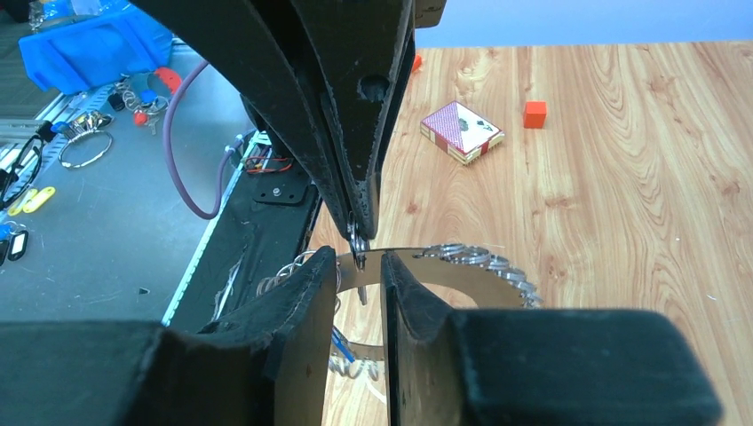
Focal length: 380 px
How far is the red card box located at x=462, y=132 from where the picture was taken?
Looking through the camera, the red card box located at x=462, y=132 is about 0.501 m away.

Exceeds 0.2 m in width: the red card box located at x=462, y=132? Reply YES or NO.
NO

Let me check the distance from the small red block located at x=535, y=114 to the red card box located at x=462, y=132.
The Euclidean distance from the small red block located at x=535, y=114 to the red card box located at x=462, y=132 measures 0.099 m.

